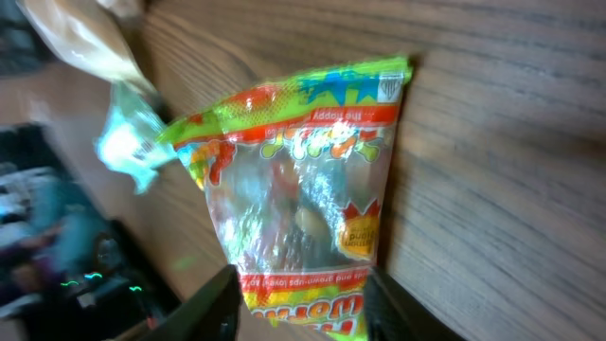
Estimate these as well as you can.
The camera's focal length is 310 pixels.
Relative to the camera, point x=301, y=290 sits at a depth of 0.14 m.
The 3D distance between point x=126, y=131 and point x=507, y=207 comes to 0.27 m.
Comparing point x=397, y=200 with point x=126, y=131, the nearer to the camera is point x=397, y=200.
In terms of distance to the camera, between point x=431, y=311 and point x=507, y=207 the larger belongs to point x=431, y=311.
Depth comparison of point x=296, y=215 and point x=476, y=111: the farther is point x=296, y=215.
